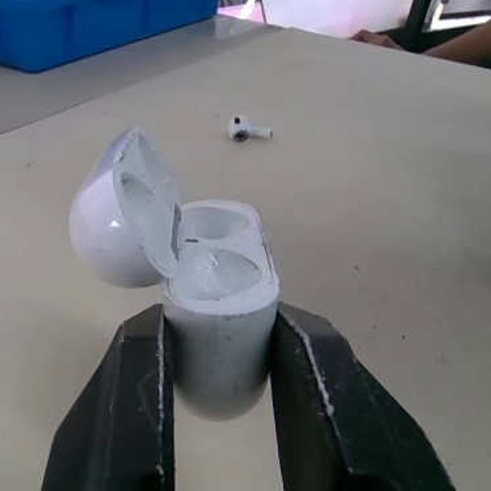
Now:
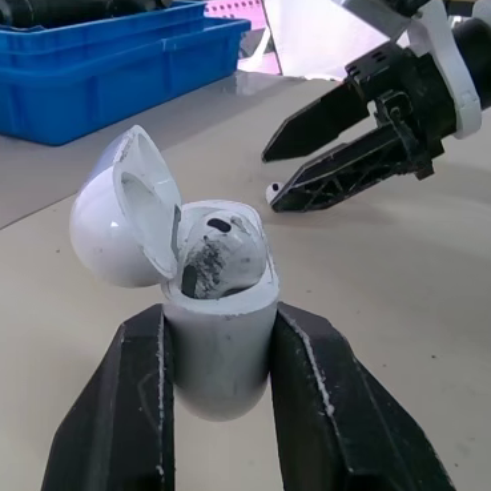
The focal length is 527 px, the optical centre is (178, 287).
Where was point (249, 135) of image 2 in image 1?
[221, 75]
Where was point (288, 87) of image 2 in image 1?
[265, 33]
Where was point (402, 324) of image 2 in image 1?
[336, 240]
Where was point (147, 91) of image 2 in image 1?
[125, 26]
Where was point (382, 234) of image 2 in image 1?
[331, 168]
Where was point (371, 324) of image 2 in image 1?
[309, 238]
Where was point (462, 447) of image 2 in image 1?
[369, 334]
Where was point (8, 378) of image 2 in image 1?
out of view
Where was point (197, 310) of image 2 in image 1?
moved
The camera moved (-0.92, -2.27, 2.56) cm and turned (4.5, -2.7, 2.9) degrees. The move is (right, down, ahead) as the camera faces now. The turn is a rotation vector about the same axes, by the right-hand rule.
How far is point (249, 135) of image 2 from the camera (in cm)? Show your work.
In image 1: (221, 75)
Lens distortion: small
With the camera's turn undone = (221, 75) rotated by (-4.5, 2.7, -2.9) degrees = (235, 118)
Disparity in y = 118 - 135 = -17 px
Pixels from centre = 118 - 287 = -169 px
Depth = (focal length * move down - pixels from centre * move ahead) / disparity = (527 * (-2.27) - (-169) * 2.56) / (-17) = (-1196.29 - (-432.64)) / (-17) = -763.65 / (-17) = 44.9 cm
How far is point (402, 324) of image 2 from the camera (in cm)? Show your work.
In image 1: (336, 240)
Lens distortion: small
With the camera's turn undone = (336, 240) rotated by (-4.5, 2.7, -2.9) degrees = (361, 272)
Disparity in y = 272 - 324 = -52 px
Pixels from centre = 272 - 287 = -15 px
Depth = (focal length * move down - pixels from centre * move ahead) / disparity = (527 * (-2.27) - (-15) * 2.56) / (-52) = (-1196.29 - (-38.4)) / (-52) = -1157.89 / (-52) = 22.3 cm
